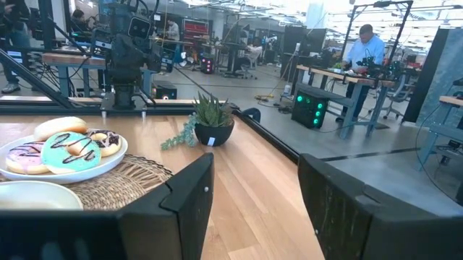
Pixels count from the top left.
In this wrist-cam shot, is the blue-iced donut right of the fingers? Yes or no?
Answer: no
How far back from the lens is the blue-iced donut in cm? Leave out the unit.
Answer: 36.9
